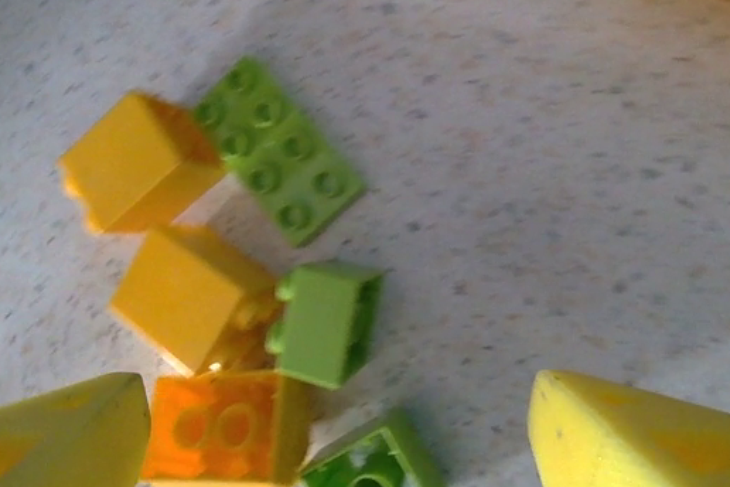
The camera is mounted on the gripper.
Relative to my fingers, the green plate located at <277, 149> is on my left.
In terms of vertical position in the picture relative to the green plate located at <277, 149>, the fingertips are further down.
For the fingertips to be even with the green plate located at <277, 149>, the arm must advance 10 centimeters.
